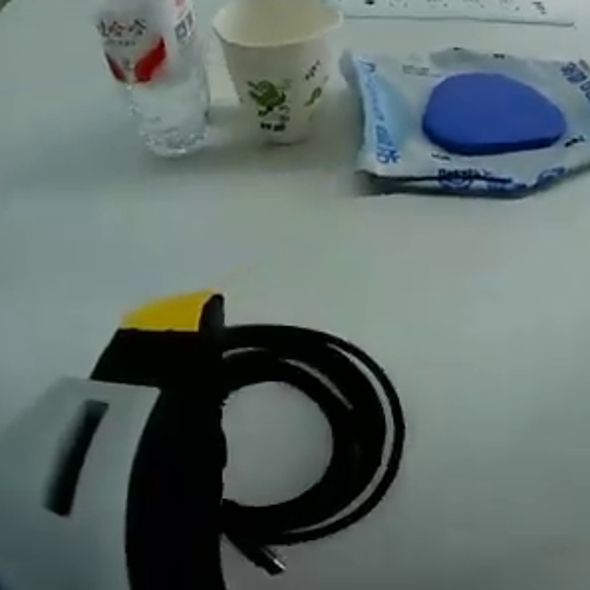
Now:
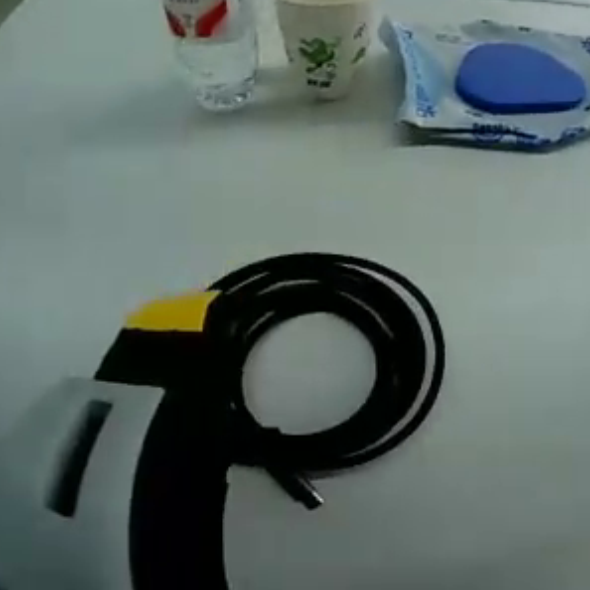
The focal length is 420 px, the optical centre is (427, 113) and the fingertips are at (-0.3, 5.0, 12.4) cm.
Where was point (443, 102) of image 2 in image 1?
[408, 145]
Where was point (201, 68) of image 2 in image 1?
[147, 113]
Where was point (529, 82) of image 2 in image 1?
[503, 117]
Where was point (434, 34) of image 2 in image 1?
[400, 66]
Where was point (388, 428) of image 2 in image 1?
[349, 500]
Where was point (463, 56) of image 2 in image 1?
[432, 90]
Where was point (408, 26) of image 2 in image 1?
[370, 58]
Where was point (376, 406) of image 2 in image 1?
[336, 478]
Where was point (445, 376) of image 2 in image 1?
[406, 446]
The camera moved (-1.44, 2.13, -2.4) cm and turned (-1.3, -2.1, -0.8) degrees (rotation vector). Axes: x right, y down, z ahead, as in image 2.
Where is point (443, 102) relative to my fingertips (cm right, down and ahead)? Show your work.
Match in image 1: (408, 145)
Lens distortion: small
With the camera's turn undone = (408, 145) rotated by (1.3, 2.1, 0.8) degrees = (423, 135)
Parallax in y = 135 - 102 = 33 px
Pixels from centre = 135 - 113 = 22 px
Depth = (focal length × move down - pixels from centre × move ahead) / parallax = (420 × 2.13 - 22 × (-2.4)) / 33 = (894.6 - (-52.8)) / 33 = 947.4 / 33 = 28.7 cm
Right of the camera = (x - centre x) × depth / focal length = (443 - 427) × 28.7 / 420 = 1.1 cm
Down from the camera = (y - centre y) × depth / focal length = (102 - 113) × 28.7 / 420 = -0.8 cm
Offset = (right, down, depth) - fingertips = (1.1, -0.8, 28.7) - (-0.3, 5.0, 12.4) = (1.4, -5.8, 16.3) cm
If I closed now, would that point be between the fingertips? no
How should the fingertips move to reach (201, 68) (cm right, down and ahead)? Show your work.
Match in image 1: (147, 113)
Lens distortion: too large to triangulate
Depth by eye ≈ 23.8 cm
Right of the camera ≈ -14.3 cm
Down from the camera ≈ -2.9 cm
Offset = (right, down, depth) - fingertips = (-14.3, -2.9, 23.8) - (-0.3, 5.0, 12.4) = (-14.0, -7.9, 11.4) cm
If I closed now, would that point be between the fingertips? no
